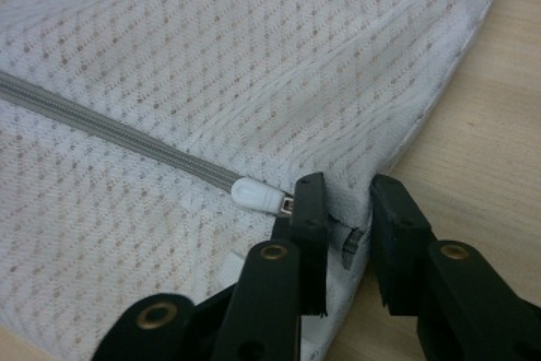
Q: How long is the white slider physically? Answer in m. Return JSON.
A: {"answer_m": 0.019}
